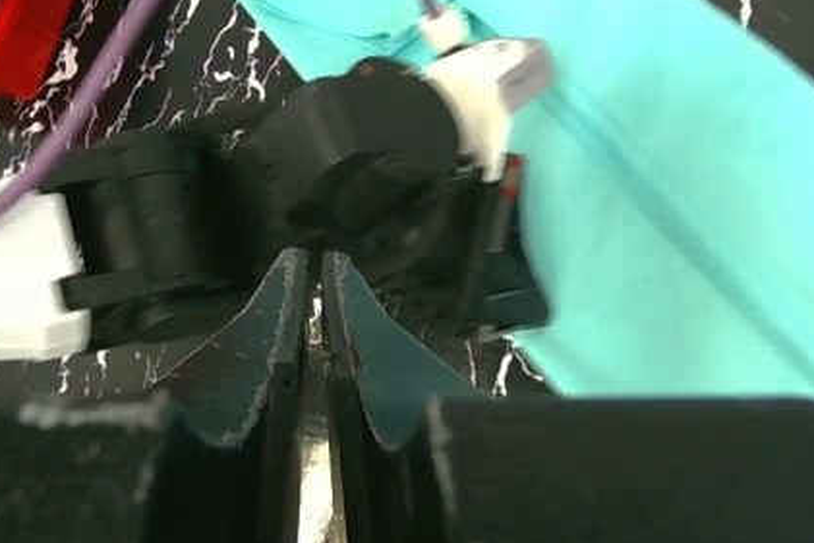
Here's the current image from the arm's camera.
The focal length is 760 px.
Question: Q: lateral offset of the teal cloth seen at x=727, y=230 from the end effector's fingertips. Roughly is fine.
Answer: 24 centimetres to the right

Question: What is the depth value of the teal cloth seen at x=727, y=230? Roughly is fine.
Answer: 43 centimetres

